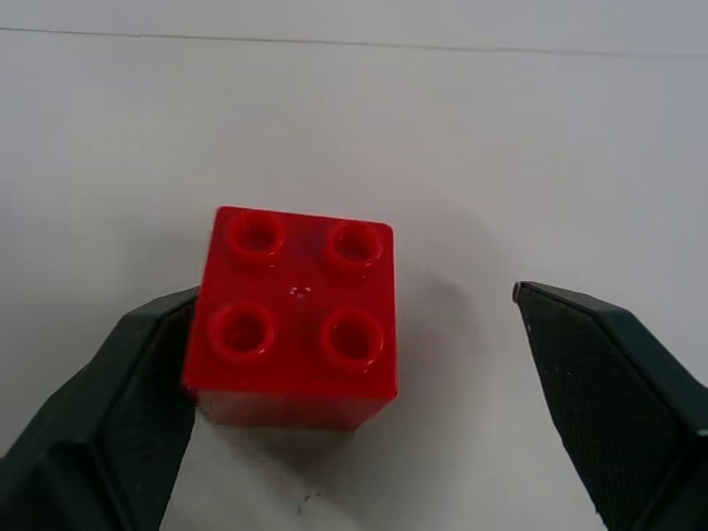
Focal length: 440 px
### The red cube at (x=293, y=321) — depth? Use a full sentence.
The red cube at (x=293, y=321) is at a depth of 7.6 cm.

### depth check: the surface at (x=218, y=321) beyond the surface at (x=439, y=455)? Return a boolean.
False

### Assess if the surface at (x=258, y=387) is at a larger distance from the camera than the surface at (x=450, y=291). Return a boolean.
False

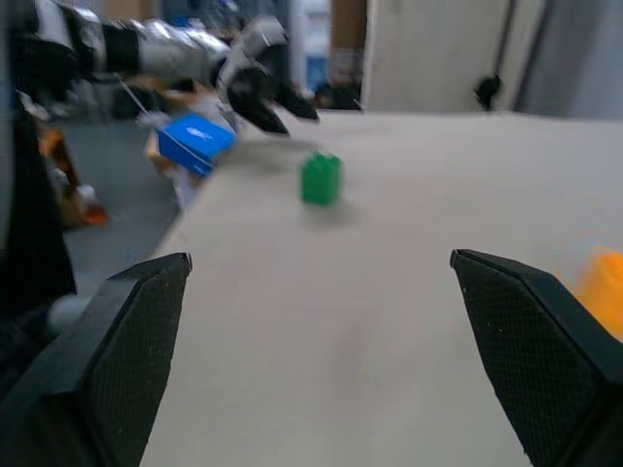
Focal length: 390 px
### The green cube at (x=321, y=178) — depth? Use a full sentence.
The green cube at (x=321, y=178) is at a depth of 35.2 cm.

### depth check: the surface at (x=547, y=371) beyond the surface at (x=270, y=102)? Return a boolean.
False

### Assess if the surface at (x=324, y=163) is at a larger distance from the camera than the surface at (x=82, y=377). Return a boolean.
True

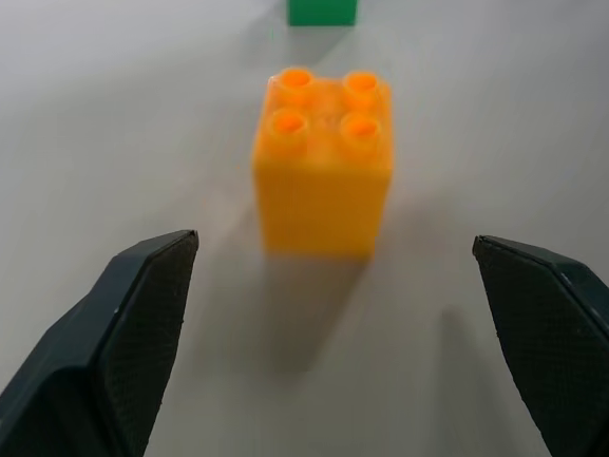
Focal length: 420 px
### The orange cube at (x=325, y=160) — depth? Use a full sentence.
The orange cube at (x=325, y=160) is at a depth of 9.7 cm.

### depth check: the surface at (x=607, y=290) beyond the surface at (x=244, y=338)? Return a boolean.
False

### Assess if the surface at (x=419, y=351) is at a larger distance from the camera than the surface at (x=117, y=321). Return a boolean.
True

